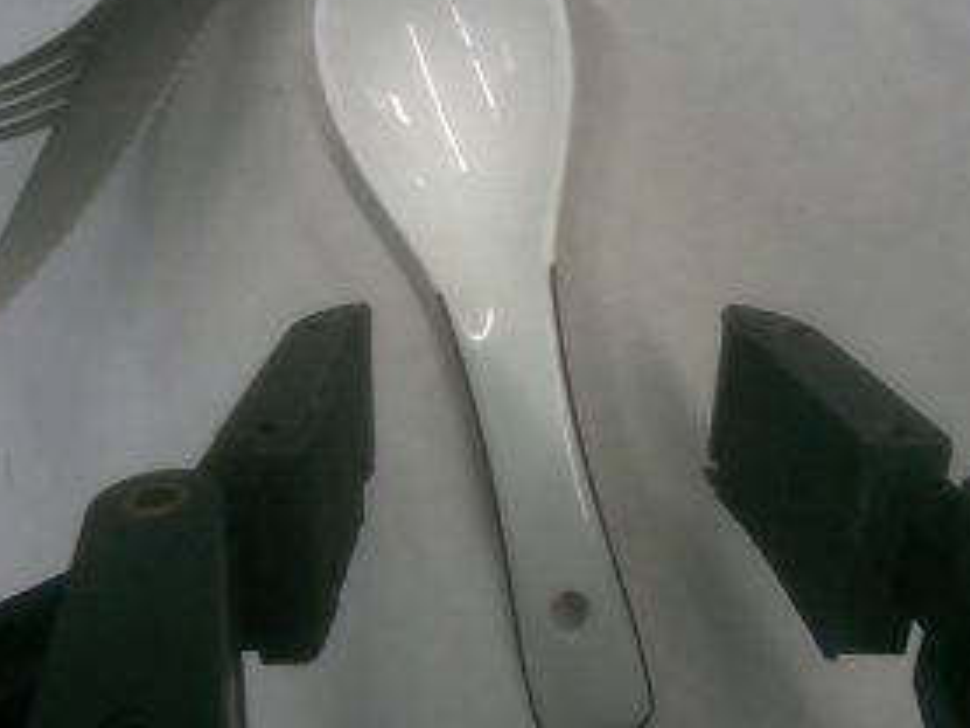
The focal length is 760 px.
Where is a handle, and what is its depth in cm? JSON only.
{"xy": [576, 631], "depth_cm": 11.8}
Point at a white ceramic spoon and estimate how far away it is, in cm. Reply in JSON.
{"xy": [442, 22], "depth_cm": 12.7}
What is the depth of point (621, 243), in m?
0.13
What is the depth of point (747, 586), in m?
0.12
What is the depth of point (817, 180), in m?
0.13
